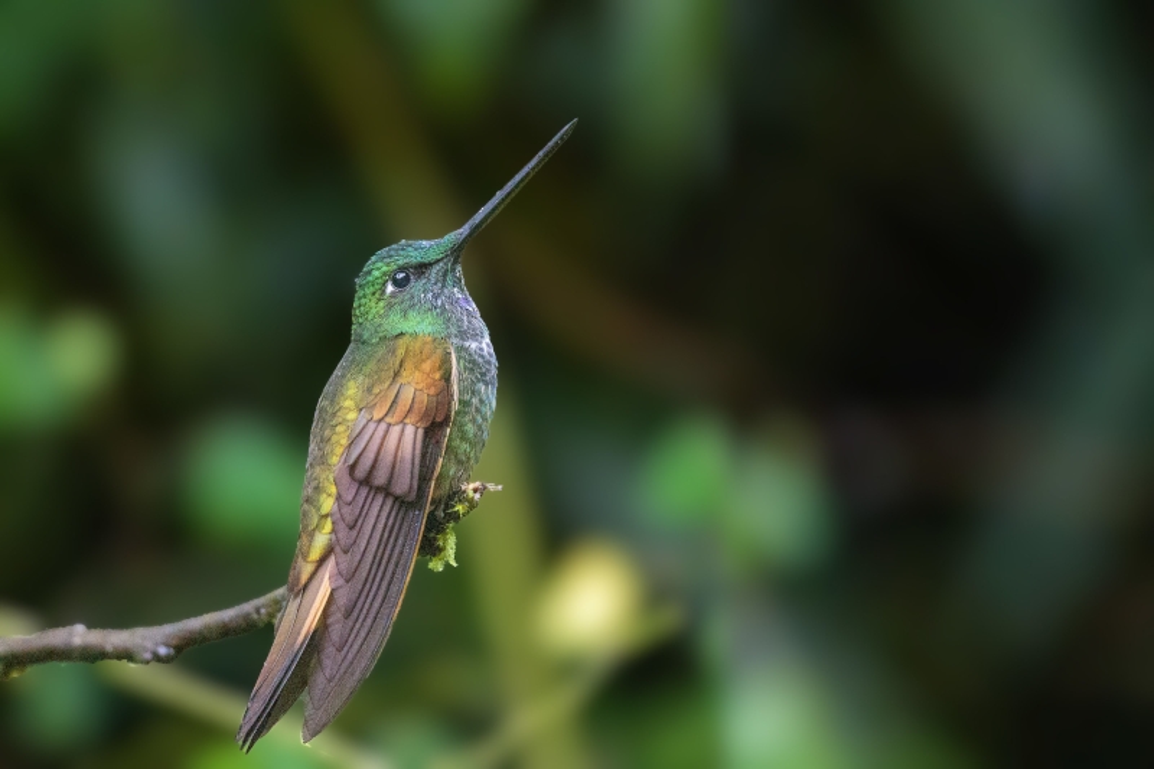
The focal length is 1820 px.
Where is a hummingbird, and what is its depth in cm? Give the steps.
Pixel: (384, 466)
Edges: (250, 748), (574, 120)
Span in pixels = √((574 - 250)² + (748 - 120)²) = 707 px
True span ≈ 13.2 cm
Depth = focal length · true span / span in pixels = 1820 · 13.2 / 707 = 34.0 cm
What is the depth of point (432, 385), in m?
0.361
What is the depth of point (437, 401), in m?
0.359
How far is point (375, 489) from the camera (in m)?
0.314
